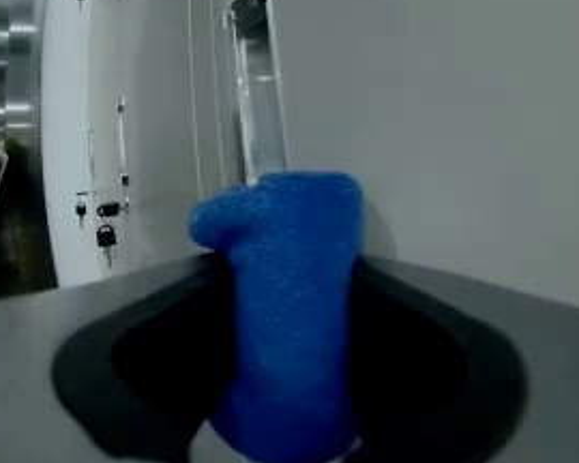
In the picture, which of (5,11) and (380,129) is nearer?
(380,129)

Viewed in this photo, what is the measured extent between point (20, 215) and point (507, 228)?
82.9 cm

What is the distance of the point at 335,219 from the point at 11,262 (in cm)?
82.3

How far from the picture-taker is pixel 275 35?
0.406ft

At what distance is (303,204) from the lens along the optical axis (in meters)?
0.101

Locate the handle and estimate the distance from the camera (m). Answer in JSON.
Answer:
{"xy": [256, 71], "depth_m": 0.140}

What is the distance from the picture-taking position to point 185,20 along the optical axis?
0.186 m

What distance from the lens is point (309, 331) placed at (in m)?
0.104

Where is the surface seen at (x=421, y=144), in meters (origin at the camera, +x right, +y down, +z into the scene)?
(0.040, -0.024, 0.092)

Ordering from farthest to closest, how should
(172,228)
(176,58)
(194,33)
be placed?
(172,228) → (176,58) → (194,33)

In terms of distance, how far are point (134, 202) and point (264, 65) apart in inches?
11.04

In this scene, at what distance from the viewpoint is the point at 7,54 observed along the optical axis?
0.504 meters

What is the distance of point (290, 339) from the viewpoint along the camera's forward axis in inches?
4.10

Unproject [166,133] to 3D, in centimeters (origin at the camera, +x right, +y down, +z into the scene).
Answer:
(-10.0, -7.3, 24.4)

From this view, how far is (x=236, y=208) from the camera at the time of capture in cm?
10.5

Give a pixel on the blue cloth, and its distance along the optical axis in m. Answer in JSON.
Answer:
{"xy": [279, 243], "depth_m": 0.103}

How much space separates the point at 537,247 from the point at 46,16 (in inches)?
34.76

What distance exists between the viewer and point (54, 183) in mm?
617

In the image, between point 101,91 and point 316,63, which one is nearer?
point 316,63
